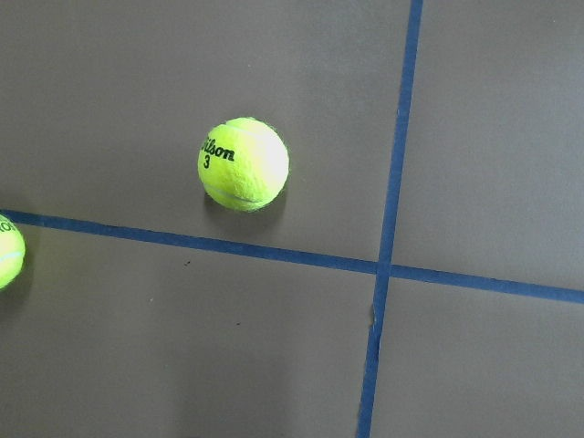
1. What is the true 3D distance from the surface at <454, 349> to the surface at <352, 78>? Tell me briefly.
23.6 cm or so.
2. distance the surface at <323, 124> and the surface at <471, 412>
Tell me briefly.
Roughly 25.8 cm in a straight line.
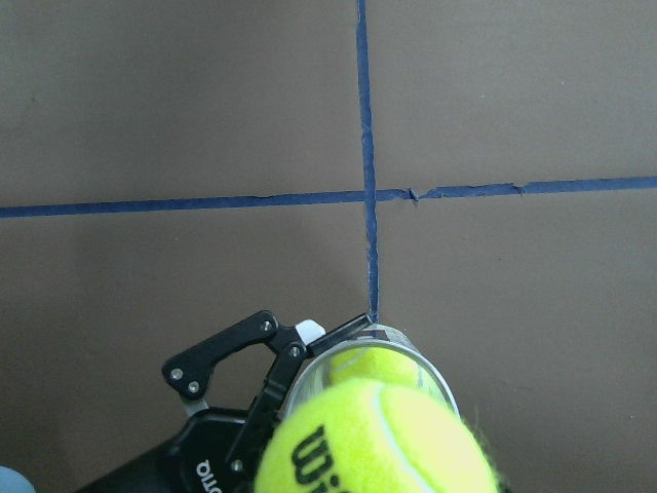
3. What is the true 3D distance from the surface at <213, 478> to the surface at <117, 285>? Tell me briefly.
27.6 cm or so.
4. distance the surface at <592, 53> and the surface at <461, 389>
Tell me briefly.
Roughly 31.8 cm in a straight line.
